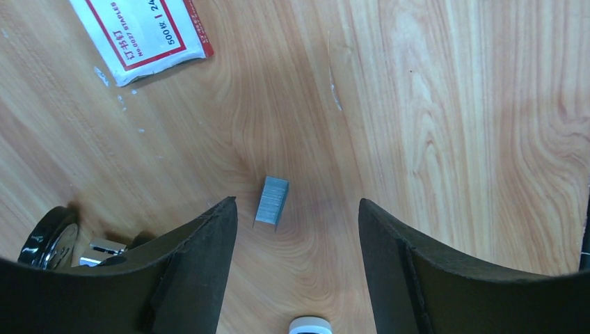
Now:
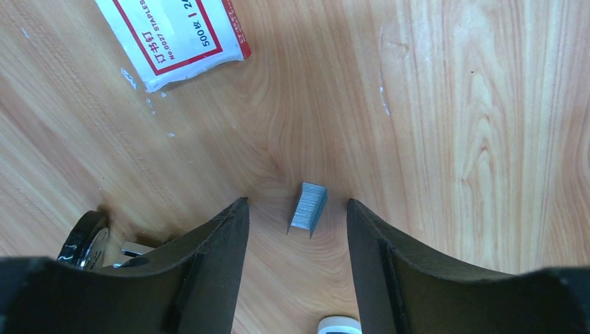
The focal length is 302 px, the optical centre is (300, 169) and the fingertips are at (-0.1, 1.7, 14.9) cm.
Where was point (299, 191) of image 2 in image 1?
[262, 185]
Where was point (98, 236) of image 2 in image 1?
[65, 231]
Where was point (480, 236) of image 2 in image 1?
[436, 229]
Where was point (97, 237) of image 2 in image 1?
[64, 233]
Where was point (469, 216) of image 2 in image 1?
[424, 208]
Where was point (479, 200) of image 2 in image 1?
[431, 192]
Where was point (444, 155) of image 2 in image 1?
[395, 149]
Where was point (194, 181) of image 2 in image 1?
[163, 176]
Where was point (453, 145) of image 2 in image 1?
[402, 139]
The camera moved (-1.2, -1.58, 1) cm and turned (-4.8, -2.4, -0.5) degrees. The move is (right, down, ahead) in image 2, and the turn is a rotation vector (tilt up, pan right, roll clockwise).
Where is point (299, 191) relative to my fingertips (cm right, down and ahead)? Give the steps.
Same point in image 1: (262, 185)
Lens distortion: small
With the camera's turn undone = (262, 185) rotated by (4.8, 2.4, 0.5) degrees = (275, 159)
Shift in y = 159 - 191 = -32 px
Pixels from centre = 159 - 169 = -10 px
Depth = (focal length · move down - pixels from centre · move ahead) / shift = (302 · (-1.58) - (-10) · 1) / (-32) = (-477.16 - (-10)) / (-32) = -467.16 / (-32) = 14.6 cm
Right of the camera = (x - centre x) · depth / focal length = (299 - 300) · 14.6 / 302 = 0.0 cm
Down from the camera = (y - centre y) · depth / focal length = (191 - 169) · 14.6 / 302 = 1.1 cm
Offset = (right, down, depth) - fingertips = (0.0, 1.1, 14.6) - (-0.1, 1.7, 14.9) = (0.1, -0.6, -0.3) cm
Between the fingers? yes
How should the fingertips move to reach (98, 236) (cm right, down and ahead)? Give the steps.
Same point in image 1: (65, 231)
Lens distortion: small
With the camera's turn undone = (65, 231) rotated by (4.8, 2.4, 0.5) degrees = (87, 202)
Shift in y = 202 - 236 = -34 px
Pixels from centre = 202 - 169 = 33 px
Depth = (focal length · move down - pixels from centre · move ahead) / shift = (302 · (-1.58) - 33 · 1) / (-34) = (-477.16 - 33) / (-34) = -510.16 / (-34) = 15.0 cm
Right of the camera ≈ -10.2 cm
Down from the camera ≈ 3.3 cm
Offset = (right, down, depth) - fingertips = (-10.2, 3.3, 15.0) - (-0.1, 1.7, 14.9) = (-10.1, 1.6, 0.1) cm
Between the fingers? no
